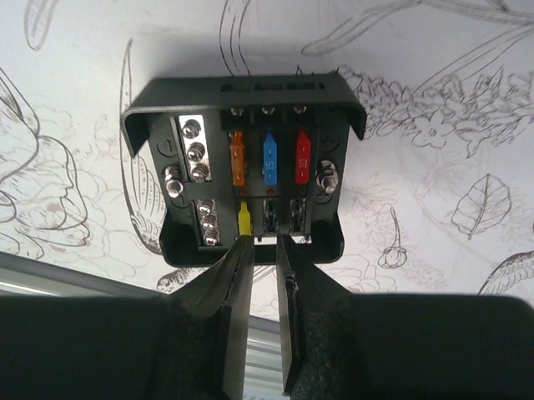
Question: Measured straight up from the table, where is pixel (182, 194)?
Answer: It's 0.9 in up.

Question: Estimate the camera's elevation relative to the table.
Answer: The camera is at 5.6 in.

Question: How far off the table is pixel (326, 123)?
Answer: Its height is 0.8 in.

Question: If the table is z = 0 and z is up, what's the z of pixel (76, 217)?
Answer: Its height is 0.0 in.

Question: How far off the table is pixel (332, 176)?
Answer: Its height is 0.9 in.

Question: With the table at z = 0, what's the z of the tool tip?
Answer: The drop is 1.5 in.

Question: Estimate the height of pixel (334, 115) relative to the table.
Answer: It's 0.8 in up.

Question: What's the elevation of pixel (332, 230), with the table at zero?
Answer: It's 0.9 in up.

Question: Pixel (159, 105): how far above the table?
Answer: It's 1.3 in up.

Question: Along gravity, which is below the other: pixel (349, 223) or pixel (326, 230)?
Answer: It's pixel (349, 223).

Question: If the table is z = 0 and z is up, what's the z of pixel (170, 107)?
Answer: It's 1.3 in up.

